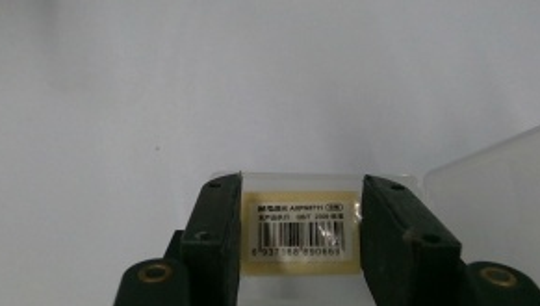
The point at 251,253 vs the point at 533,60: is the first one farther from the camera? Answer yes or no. No
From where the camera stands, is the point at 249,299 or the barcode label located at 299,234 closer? It looks like the barcode label located at 299,234 is nearer.
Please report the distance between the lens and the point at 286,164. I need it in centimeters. Close to 16.3 centimetres.
